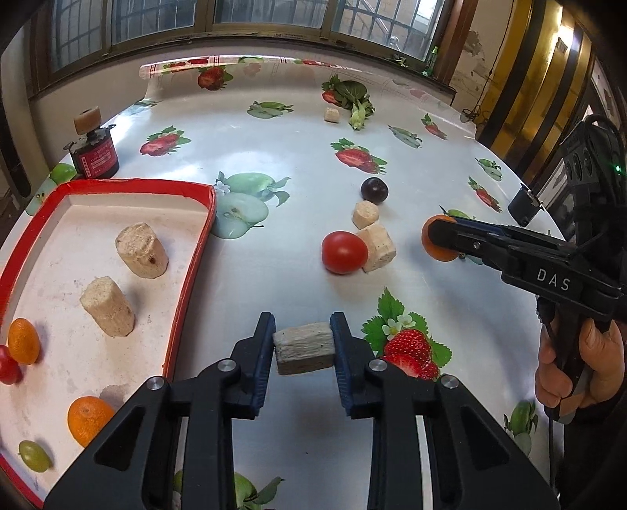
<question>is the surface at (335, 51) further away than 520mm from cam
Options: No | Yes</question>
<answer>Yes</answer>
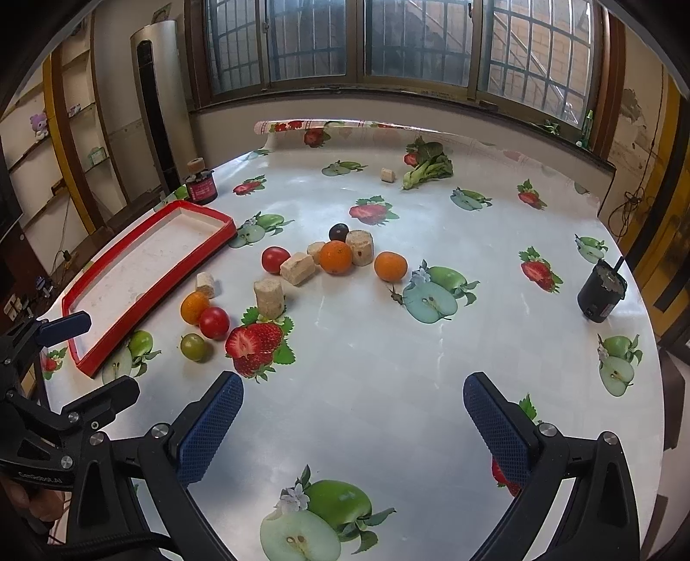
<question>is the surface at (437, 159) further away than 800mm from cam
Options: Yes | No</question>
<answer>No</answer>
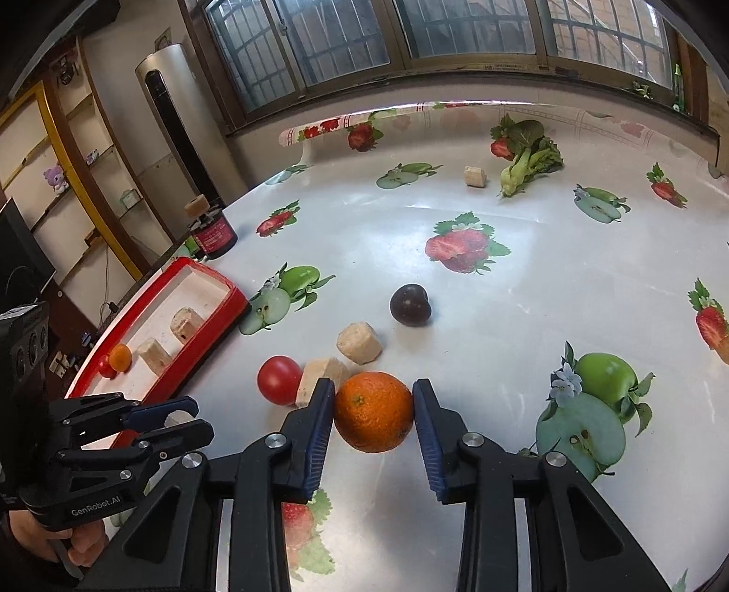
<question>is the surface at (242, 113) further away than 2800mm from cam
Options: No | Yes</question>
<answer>No</answer>
